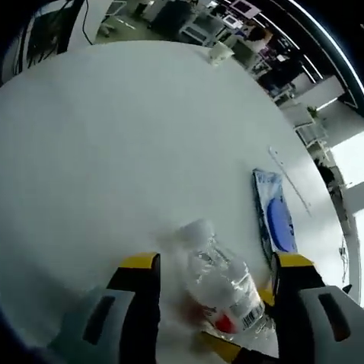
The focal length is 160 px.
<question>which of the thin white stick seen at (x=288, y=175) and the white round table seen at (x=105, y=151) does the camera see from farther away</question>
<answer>The thin white stick.</answer>
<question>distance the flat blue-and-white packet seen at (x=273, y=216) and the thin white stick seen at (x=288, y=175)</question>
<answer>0.227 metres.</answer>
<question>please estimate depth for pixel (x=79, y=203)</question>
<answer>0.122 metres.</answer>
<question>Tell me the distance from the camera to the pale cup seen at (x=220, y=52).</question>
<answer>0.378 metres.</answer>
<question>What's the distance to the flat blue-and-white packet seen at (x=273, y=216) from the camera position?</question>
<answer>0.239 metres.</answer>
